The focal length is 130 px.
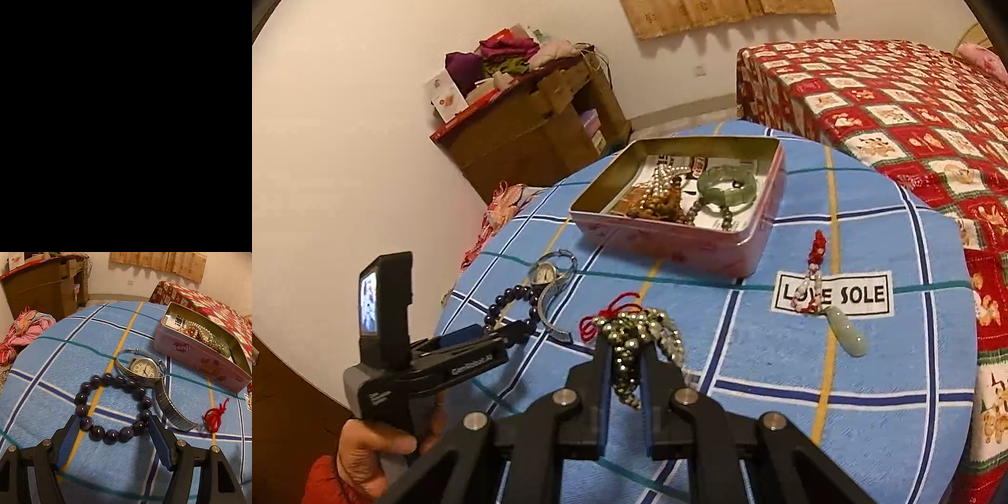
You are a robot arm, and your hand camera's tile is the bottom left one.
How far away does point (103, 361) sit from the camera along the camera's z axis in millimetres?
169

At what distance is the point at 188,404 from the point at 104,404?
106 mm

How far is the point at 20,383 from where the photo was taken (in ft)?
0.395

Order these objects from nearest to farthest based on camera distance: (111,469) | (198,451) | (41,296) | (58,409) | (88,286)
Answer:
(198,451) → (111,469) → (58,409) → (41,296) → (88,286)

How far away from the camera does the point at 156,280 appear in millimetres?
1588

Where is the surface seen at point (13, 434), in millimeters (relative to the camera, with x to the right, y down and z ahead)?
(-117, 59, 84)

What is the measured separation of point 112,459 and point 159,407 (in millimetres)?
76

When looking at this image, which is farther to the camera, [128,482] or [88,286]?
[88,286]

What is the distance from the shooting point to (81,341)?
181mm

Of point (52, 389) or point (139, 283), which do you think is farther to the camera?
point (139, 283)

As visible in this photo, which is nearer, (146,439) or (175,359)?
(146,439)

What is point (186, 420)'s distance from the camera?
117 millimetres

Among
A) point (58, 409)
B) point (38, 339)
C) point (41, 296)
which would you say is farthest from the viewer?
point (41, 296)

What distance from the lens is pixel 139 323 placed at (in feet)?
0.798

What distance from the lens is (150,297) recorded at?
119.6 centimetres

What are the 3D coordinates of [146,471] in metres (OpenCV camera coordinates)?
(0.022, 0.087, 0.096)

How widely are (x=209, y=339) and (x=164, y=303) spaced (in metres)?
0.994

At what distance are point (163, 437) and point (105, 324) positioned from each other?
206 mm

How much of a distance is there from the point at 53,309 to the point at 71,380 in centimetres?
104.6

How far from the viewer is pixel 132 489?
3.23 inches

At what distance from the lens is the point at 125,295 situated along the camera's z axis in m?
1.814

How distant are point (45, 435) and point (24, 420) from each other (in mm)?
31

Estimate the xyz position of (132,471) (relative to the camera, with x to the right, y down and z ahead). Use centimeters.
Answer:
(0.8, 8.5, 9.4)
